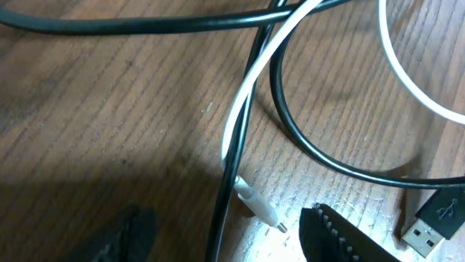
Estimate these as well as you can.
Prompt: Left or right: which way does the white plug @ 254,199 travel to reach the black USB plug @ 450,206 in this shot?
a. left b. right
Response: b.

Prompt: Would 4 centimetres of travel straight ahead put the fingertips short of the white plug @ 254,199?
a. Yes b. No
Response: b.

